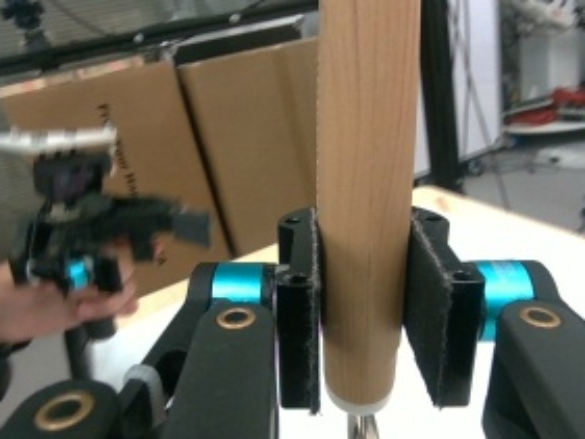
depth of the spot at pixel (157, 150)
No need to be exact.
Approx. 193 centimetres.
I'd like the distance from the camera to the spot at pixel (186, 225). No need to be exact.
Approx. 33 centimetres.
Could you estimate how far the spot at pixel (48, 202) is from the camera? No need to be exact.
Approx. 34 centimetres.
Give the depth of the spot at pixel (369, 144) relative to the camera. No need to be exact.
Approx. 9 centimetres.
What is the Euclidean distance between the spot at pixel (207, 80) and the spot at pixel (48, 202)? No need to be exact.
Approx. 164 centimetres.
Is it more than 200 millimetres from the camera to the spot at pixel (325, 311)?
Nope.
